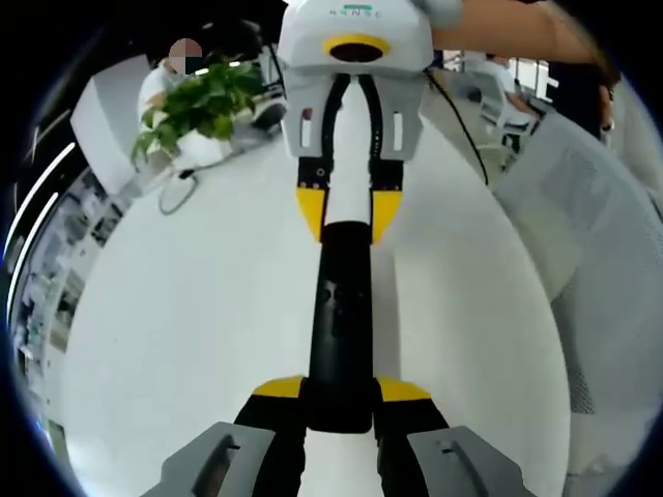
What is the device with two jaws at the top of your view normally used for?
Grasping and holding objects.

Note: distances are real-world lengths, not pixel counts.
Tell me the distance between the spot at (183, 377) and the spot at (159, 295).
14.8 centimeters

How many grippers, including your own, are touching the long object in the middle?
Two grippers are touching it.

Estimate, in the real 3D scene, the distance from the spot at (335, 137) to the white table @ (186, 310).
42.1 centimeters

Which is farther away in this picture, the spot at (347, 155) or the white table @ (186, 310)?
the spot at (347, 155)

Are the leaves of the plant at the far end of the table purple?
No, they're green.

